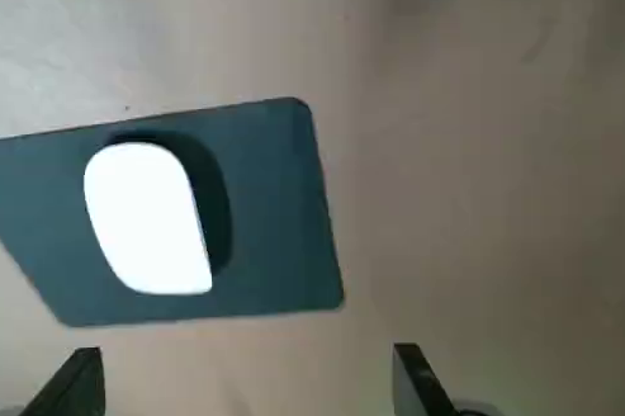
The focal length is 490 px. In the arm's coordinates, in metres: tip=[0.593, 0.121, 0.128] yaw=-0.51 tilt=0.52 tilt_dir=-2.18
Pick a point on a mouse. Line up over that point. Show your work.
Mouse: at (148, 216)
Going straight down, the gripper lands at: (276, 142)
Offset right in the image ≈ -0.069 m
Offset up in the image ≈ -0.037 m
Image right, in the arm's axes = (cos(yaw), sin(yaw)) = (cos(-0.51), sin(-0.51)) = (0.873, -0.488)
Image up, in the arm's axes = (-sin(yaw), cos(yaw)) = (0.488, 0.873)
Move = offset right × image right + offset up × image up = -0.069 × (0.873, -0.488) + (-0.037) × (0.488, 0.873) = (-0.078, 0.001) m
New position = tip + move = (0.593, 0.121) + (-0.078, 0.001) = (0.515, 0.122) m
Length of the move = √((-0.078)² + 0.001²) = 0.078 m
Already lined up (within 0.02 m)? 0.078 ≥ 0.02, so no
